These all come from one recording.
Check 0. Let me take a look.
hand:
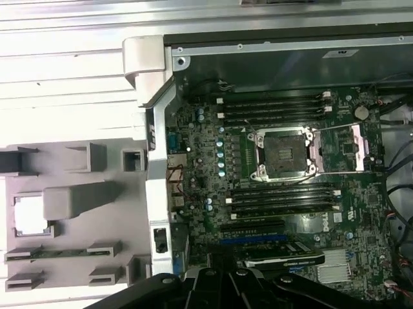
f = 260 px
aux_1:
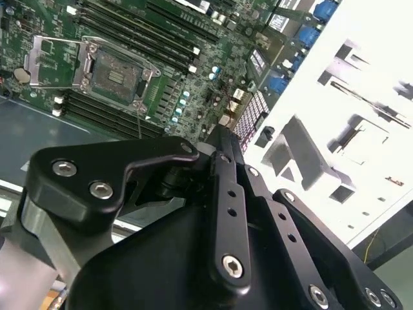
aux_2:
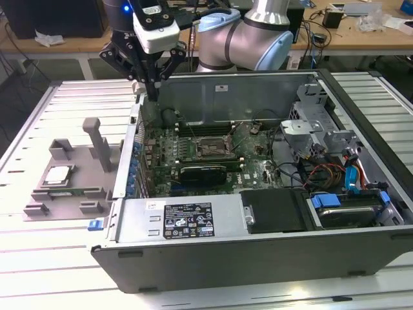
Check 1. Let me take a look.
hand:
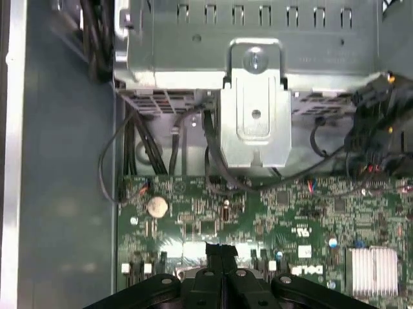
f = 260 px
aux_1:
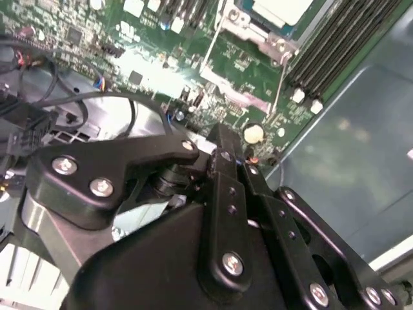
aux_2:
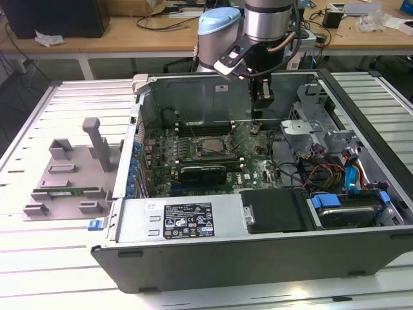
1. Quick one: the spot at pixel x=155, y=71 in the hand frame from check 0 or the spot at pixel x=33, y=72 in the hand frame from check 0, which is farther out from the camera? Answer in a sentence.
Given the spot at pixel x=33, y=72 in the hand frame from check 0 and the spot at pixel x=155, y=71 in the hand frame from check 0, the farther one from the lens is the spot at pixel x=33, y=72 in the hand frame from check 0.
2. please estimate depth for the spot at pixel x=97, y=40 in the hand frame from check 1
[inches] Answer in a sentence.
The spot at pixel x=97, y=40 in the hand frame from check 1 is at a depth of 6.5 inches.
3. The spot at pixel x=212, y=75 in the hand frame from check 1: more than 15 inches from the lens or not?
Nope
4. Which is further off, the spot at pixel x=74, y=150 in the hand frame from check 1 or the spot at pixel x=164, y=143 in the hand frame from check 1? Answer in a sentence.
Of the spot at pixel x=74, y=150 in the hand frame from check 1 and the spot at pixel x=164, y=143 in the hand frame from check 1, the camera is farther from the spot at pixel x=164, y=143 in the hand frame from check 1.
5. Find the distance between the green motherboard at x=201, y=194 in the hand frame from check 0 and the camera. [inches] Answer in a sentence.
Measured from the camera, the green motherboard at x=201, y=194 in the hand frame from check 0 is 14.1 inches away.
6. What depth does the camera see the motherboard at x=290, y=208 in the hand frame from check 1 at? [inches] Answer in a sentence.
The depth of the motherboard at x=290, y=208 in the hand frame from check 1 is 10.1 inches.
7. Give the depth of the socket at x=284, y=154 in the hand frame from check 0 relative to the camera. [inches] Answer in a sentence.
The camera is separated from the socket at x=284, y=154 in the hand frame from check 0 by 14.2 inches.
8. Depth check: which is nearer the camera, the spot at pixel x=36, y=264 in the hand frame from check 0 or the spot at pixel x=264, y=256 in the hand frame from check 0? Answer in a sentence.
Of the two, the spot at pixel x=36, y=264 in the hand frame from check 0 and the spot at pixel x=264, y=256 in the hand frame from check 0, the one nearest the camera is the spot at pixel x=264, y=256 in the hand frame from check 0.
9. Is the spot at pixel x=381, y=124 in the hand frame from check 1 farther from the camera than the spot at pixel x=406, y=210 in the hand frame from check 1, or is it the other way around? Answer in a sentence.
Looking at the spot at pixel x=381, y=124 in the hand frame from check 1 and the spot at pixel x=406, y=210 in the hand frame from check 1, the one further back is the spot at pixel x=406, y=210 in the hand frame from check 1.
